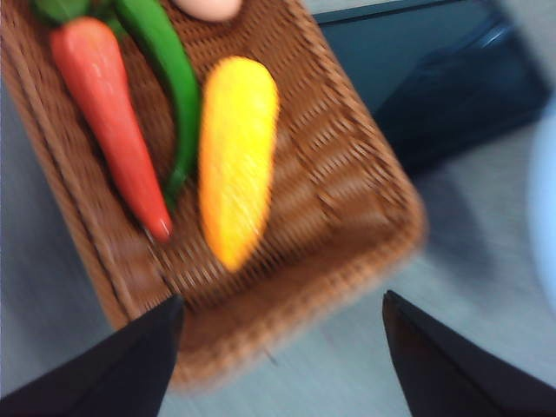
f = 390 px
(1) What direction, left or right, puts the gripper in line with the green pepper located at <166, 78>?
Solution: It's left for the green pepper located at <166, 78>.
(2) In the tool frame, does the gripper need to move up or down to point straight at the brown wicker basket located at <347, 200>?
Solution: Move the gripper down.
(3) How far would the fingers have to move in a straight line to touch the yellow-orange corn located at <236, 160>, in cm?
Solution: Around 13.9 cm, I'd say.
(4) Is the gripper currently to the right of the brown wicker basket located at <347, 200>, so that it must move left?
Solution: no
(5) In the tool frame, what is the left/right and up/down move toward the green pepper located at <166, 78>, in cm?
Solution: It's 8.3 cm to the left and 6.0 cm up.
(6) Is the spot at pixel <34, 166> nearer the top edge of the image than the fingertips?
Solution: Yes.
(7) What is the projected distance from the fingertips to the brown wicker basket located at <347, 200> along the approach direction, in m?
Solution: Still 0.169 m.
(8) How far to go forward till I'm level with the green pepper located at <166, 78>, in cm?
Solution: Approx. 18.3 cm.
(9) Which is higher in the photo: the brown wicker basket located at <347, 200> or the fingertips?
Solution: In the photo, the brown wicker basket located at <347, 200> appears higher than the fingertips.
